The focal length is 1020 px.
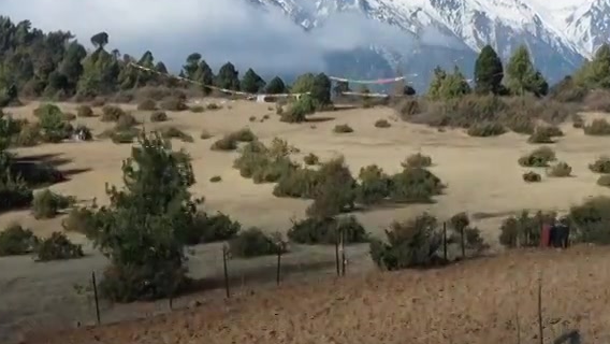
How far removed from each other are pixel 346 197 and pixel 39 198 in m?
11.4

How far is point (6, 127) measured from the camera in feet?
157

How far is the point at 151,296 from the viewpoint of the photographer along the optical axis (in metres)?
23.3

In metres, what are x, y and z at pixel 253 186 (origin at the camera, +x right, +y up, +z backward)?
(-2.03, -0.58, -41.68)

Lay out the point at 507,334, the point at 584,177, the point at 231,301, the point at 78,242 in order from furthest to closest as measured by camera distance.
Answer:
the point at 584,177 > the point at 78,242 > the point at 231,301 > the point at 507,334

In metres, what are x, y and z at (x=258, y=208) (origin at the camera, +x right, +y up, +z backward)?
(-1.62, -1.26, -36.46)

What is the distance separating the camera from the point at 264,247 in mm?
28027

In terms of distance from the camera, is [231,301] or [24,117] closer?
[231,301]

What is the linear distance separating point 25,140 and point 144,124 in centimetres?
1016

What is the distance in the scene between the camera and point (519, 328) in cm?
1726

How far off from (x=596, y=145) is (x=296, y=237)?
27.5 meters

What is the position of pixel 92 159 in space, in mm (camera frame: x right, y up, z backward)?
(-10034, 611, -49753)

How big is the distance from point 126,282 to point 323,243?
307 inches

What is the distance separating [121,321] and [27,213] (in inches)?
738

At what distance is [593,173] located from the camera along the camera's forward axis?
41.8 m

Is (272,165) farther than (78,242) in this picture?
Yes

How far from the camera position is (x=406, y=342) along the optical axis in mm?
17090

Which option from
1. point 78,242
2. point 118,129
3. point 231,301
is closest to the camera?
point 231,301

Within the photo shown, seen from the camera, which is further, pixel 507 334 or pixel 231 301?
pixel 231 301

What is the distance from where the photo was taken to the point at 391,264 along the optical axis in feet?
80.5

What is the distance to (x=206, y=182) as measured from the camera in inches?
1698

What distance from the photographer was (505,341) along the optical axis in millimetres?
16726

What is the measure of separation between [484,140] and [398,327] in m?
39.2
